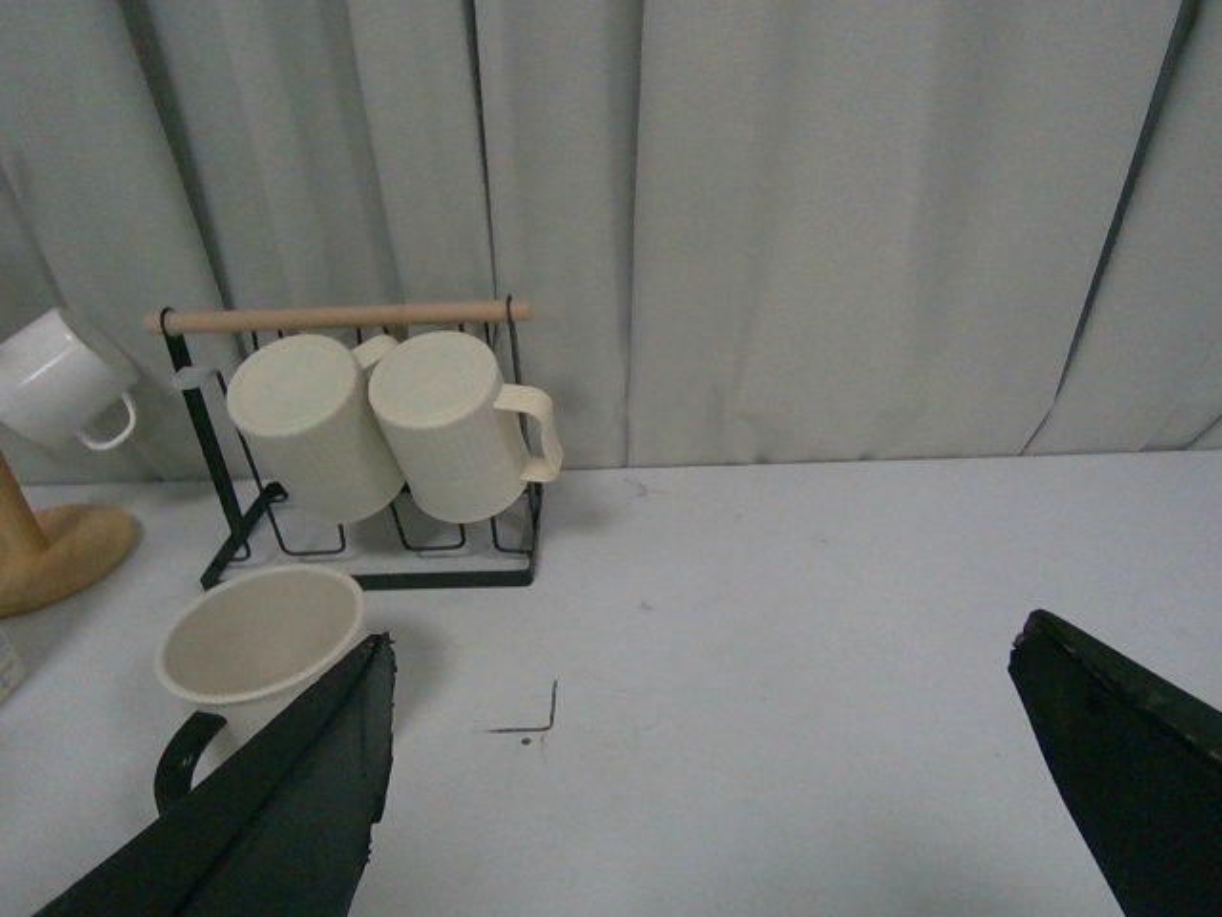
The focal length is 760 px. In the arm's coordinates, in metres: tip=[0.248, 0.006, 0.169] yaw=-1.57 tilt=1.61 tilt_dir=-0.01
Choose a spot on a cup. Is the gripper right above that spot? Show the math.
Cup: pixel (258, 640)
Spot straight below the gripper: below the image
Offset right in the image ≈ -0.202 m
Offset up in the image ≈ 0.236 m
Image right, in the arm's axes = (cos(yaw), sin(yaw)) = (cos(-1.57), sin(-1.57)) = (0.001, -1.000)
Image up, in the arm's axes = (-sin(yaw), cos(yaw)) = (1.000, 0.001)
Move = offset right × image right + offset up × image up = -0.202 × (0.001, -1.000) + 0.236 × (1.000, 0.001) = (0.236, 0.202) m
Goal = tip + move = (0.248, 0.006) + (0.236, 0.202) = (0.484, 0.208) m
Length of the move = √(0.236² + 0.202²) = 0.311 m
Lined up (within 0.02 m)? 0.311 ≥ 0.02, so no
